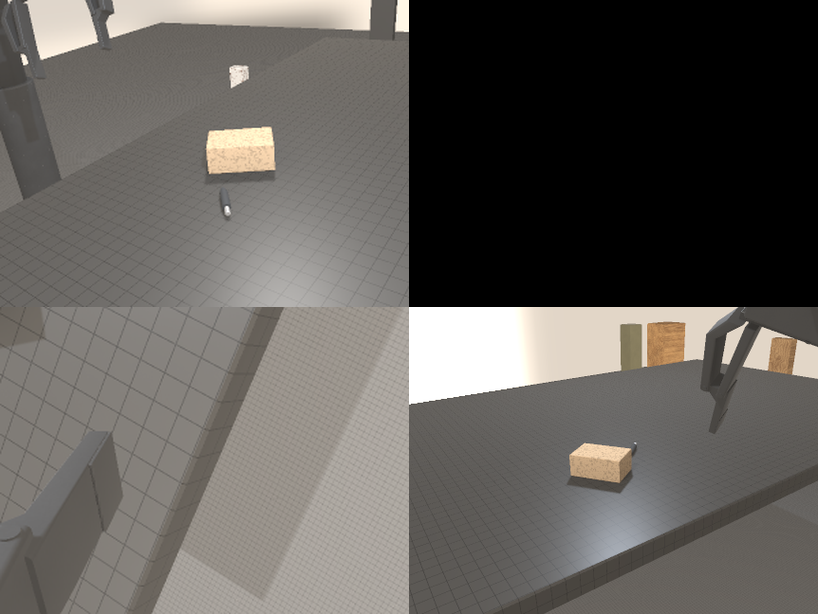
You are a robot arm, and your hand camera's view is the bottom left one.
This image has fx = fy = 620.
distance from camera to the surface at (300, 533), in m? That's 1.246m.
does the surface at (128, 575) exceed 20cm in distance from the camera yes
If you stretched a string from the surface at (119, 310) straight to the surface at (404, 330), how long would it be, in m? roughly 0.891m
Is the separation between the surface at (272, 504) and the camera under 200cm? yes
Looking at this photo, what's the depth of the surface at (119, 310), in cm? The camera is 31.7cm from the surface at (119, 310).
